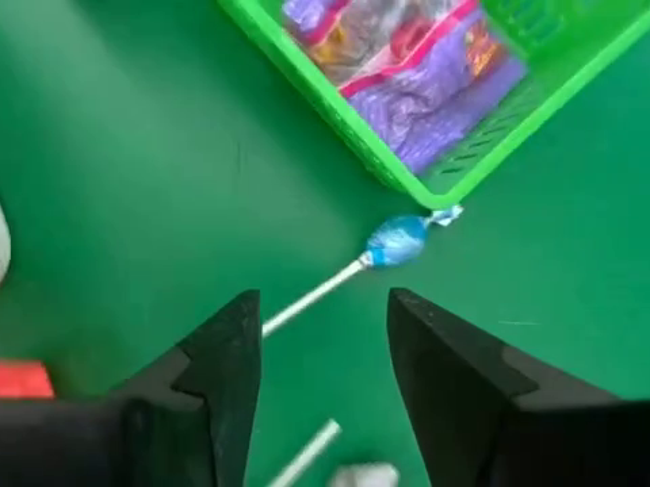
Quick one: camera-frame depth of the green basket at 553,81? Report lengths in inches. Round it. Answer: 6in
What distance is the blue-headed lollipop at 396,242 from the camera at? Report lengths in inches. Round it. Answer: 7in
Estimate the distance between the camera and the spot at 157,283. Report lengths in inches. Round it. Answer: 7in
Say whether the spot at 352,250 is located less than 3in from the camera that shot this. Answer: nope
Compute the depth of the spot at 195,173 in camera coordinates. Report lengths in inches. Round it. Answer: 7in
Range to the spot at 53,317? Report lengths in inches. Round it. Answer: 7in
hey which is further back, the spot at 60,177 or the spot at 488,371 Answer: the spot at 60,177
